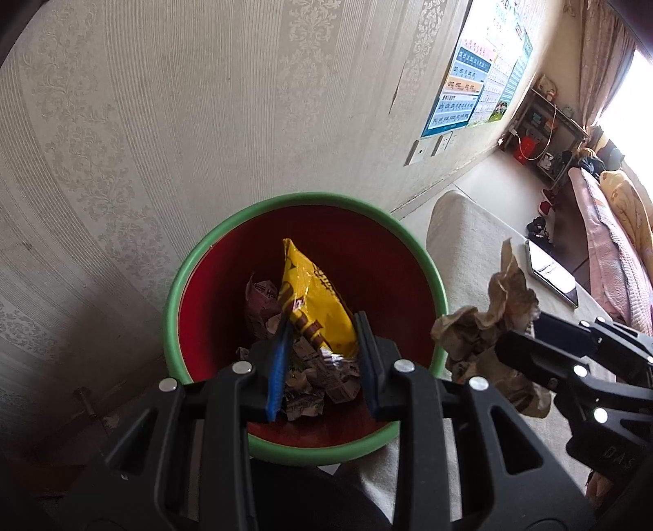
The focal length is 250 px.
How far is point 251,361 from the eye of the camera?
0.088 metres

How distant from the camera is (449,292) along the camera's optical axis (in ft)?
0.835

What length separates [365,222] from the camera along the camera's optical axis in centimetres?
25.7

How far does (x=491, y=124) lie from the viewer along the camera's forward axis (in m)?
1.067

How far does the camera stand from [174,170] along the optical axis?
0.230 m

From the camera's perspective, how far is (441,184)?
42.19 inches

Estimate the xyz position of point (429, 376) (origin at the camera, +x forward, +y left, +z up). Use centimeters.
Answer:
(7.2, -3.5, -4.0)

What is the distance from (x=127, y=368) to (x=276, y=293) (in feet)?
1.375

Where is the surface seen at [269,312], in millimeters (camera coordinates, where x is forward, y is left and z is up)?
(301, 68, -68)

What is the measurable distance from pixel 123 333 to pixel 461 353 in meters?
0.487

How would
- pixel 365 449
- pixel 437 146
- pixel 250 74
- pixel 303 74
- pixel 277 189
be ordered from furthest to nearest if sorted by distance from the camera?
pixel 437 146 → pixel 277 189 → pixel 303 74 → pixel 250 74 → pixel 365 449

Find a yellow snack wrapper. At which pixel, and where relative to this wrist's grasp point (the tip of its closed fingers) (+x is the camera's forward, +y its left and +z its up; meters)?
[314, 294], offset (-0.016, 0.005, 0.018)

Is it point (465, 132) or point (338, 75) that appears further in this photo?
point (465, 132)

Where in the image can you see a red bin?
(367,262)

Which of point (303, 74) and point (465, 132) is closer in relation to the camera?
point (303, 74)

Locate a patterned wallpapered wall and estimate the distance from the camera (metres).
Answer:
(163, 121), 0.181 metres

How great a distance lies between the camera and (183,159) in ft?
0.757

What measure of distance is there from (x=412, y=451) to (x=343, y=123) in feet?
1.362

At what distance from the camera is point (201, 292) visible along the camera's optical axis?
221 millimetres

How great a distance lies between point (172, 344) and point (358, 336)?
0.137 meters
